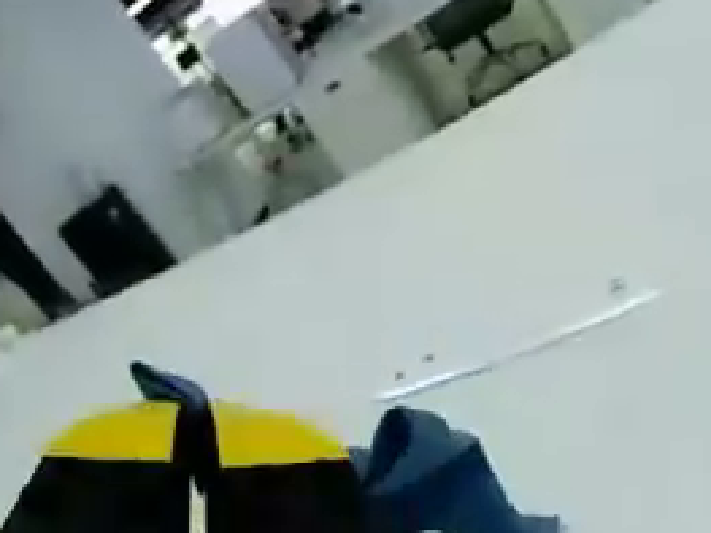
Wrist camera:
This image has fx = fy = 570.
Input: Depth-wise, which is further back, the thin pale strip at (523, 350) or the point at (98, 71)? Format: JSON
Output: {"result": "point at (98, 71)"}
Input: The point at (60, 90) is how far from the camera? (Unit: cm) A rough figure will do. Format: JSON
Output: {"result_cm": 258}
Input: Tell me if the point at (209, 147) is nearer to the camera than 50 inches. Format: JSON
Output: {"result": false}
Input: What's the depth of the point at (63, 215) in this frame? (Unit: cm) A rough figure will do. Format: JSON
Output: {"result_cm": 294}
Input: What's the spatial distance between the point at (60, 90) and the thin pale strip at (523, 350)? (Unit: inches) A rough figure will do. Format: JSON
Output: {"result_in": 111}
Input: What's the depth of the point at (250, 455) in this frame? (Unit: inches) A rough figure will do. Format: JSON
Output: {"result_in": 4}
